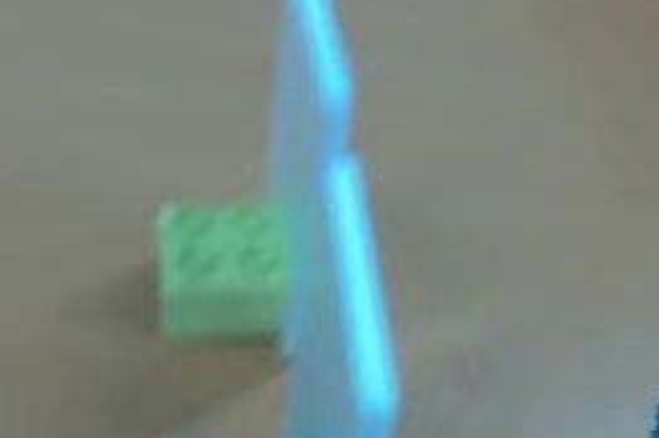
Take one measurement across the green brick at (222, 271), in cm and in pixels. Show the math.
Actual size ≈ 3.8 cm
Opposite edges: (222, 205), (222, 338)
Apparent size = 338 - 205 = 133 px
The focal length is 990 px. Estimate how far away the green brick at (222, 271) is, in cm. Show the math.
Depth = focal length × actual size / apparent size = 990 × 3.8 / 133 = 28.3 cm
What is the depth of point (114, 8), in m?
0.396
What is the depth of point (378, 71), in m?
0.393
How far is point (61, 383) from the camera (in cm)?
26.8
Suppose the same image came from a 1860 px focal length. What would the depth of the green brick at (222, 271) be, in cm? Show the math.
Depth = focal length × actual size / apparent size = 1860 × 3.8 / 133 = 53.1 cm
